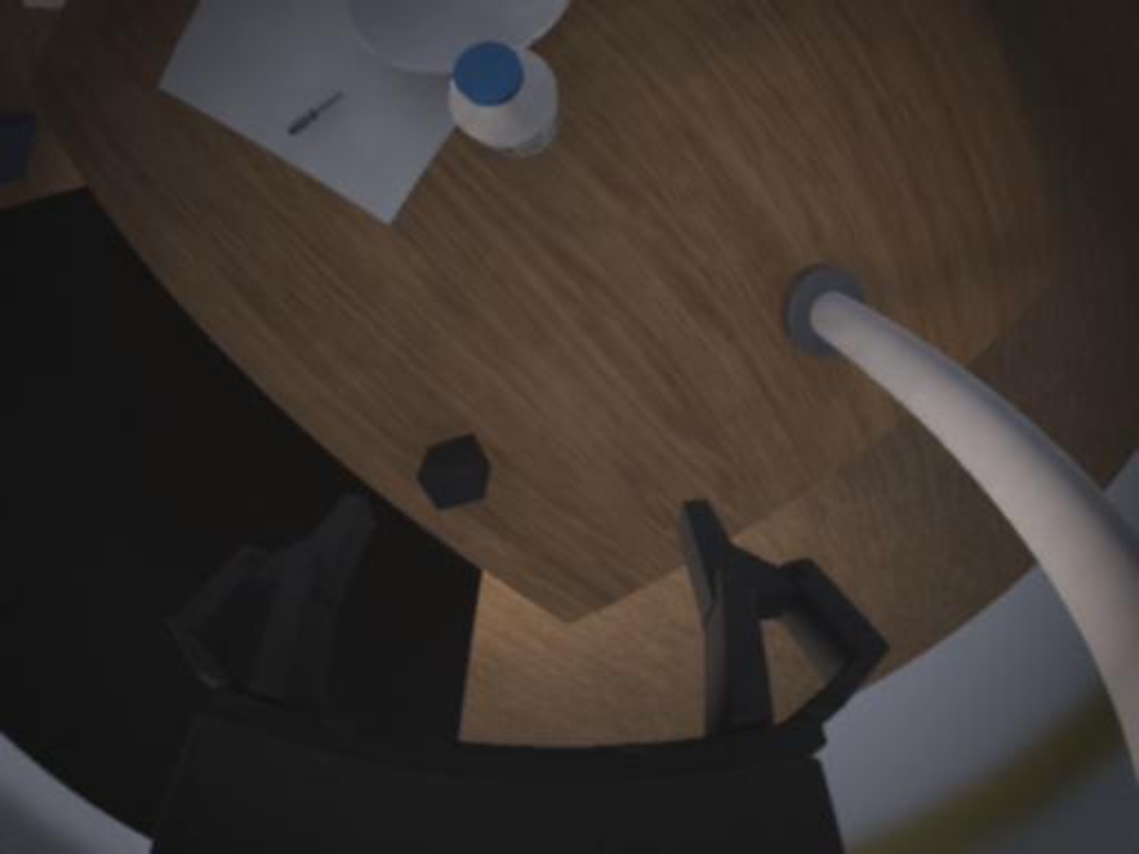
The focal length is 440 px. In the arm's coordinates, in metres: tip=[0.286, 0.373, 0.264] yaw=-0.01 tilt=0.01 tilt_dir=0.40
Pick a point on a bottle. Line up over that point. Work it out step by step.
Bottle: pixel (494, 83)
Where the gripper would land: (549, 268)
Error right in the picture ≈ -0.019 m
Error up in the picture ≈ 0.118 m
Picture right, in the arm's axes = (cos(yaw), sin(yaw)) = (cos(-0.01), sin(-0.01)) = (1.000, -0.010)
Picture up, in the arm's axes = (-sin(yaw), cos(yaw)) = (0.010, 1.000)
Move = error right · picture right + error up · picture up = -0.019 · (1.000, -0.010) + 0.118 · (0.010, 1.000) = (-0.018, 0.118) m
New position = tip + move = (0.286, 0.373) + (-0.018, 0.118) = (0.268, 0.491) m
Distance to move = √((-0.018)² + 0.118²) = 0.119 m
Lined up before the move (within 0.02 m)? 0.119 ≥ 0.02, so no
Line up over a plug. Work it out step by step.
Plug: pixel (312, 114)
Where the gripper would land: (549, 268)
Error right in the picture ≈ -0.200 m
Error up in the picture ≈ 0.156 m
Picture right, in the arm's axes = (cos(yaw), sin(yaw)) = (cos(-0.01), sin(-0.01)) = (1.000, -0.010)
Picture up, in the arm's axes = (-sin(yaw), cos(yaw)) = (0.010, 1.000)
Move = error right · picture right + error up · picture up = -0.200 · (1.000, -0.010) + 0.156 · (0.010, 1.000) = (-0.198, 0.158) m
New position = tip + move = (0.286, 0.373) + (-0.198, 0.158) = (0.088, 0.531) m
Distance to move = √((-0.198)² + 0.158²) = 0.253 m
Lined up before the move (within 0.02 m)? 0.253 ≥ 0.02, so no
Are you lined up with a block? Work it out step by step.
Block: pixel (454, 472)
Where the gripper would land: (549, 268)
Error right in the picture ≈ -0.086 m
Error up in the picture ≈ -0.171 m
Picture right, in the arm's axes = (cos(yaw), sin(yaw)) = (cos(-0.01), sin(-0.01)) = (1.000, -0.010)
Picture up, in the arm's axes = (-sin(yaw), cos(yaw)) = (0.010, 1.000)
Move = error right · picture right + error up · picture up = -0.086 · (1.000, -0.010) + (-0.171) · (0.010, 1.000) = (-0.088, -0.170) m
New position = tip + move = (0.286, 0.373) + (-0.088, -0.170) = (0.198, 0.203) m
Distance to move = √((-0.088)² + (-0.170)²) = 0.191 m
Lined up (within 0.02 m)? 0.191 ≥ 0.02, so no
